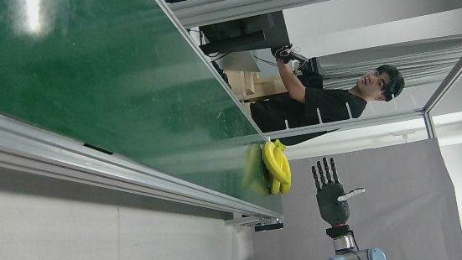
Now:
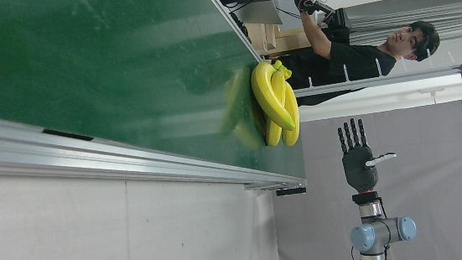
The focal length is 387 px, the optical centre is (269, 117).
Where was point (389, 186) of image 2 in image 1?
[362, 222]
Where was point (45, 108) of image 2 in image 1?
[89, 127]
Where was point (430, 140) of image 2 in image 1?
[398, 177]
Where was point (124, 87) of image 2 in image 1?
[135, 117]
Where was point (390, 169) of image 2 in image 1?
[362, 205]
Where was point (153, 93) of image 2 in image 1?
[155, 123]
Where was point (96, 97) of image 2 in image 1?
[118, 122]
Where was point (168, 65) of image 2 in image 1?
[165, 102]
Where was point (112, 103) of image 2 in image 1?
[128, 127]
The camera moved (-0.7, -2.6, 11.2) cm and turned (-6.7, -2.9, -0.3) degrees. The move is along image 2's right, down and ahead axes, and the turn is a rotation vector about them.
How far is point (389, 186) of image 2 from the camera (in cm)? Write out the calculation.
Same point in image 1: (362, 222)
Lens distortion: small
With the camera's turn undone = (362, 222) rotated by (6.7, 2.9, 0.3) degrees = (380, 176)
Parallax in y = 176 - 186 = -10 px
Pixels from centre = 176 - 117 = 59 px
Depth = (focal length × move down - pixels from centre × move ahead) / parallax = (387 × (-2.6) - 59 × 11.2) / (-10) = (-1006.2 - 660.8) / (-10) = -1667 / (-10) = 166.7 cm
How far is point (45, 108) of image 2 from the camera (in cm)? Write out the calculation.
Same point in image 1: (89, 127)
Lens distortion: small
With the camera's turn undone = (89, 127) rotated by (6.7, 2.9, 0.3) degrees = (112, 81)
Parallax in x = 112 - 45 = 67 px
Pixels from centre = 112 - 269 = -157 px
Depth = (focal length × move right - pixels from centre × move ahead) / parallax = (387 × (-0.7) - (-157) × 11.2) / 67 = (-270.9 - (-1758.4)) / 67 = 1487.5 / 67 = 22.2 cm
